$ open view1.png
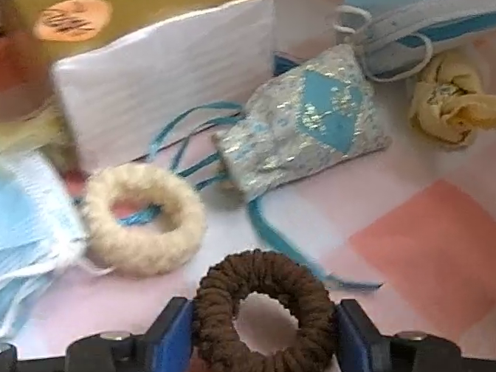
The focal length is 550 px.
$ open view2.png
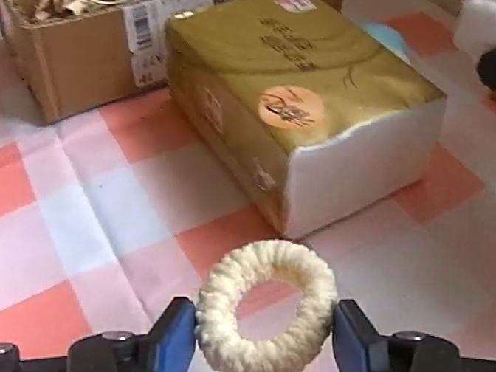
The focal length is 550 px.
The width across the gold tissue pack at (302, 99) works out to 10 cm.
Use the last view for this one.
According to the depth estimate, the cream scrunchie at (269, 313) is 24 cm from the camera.
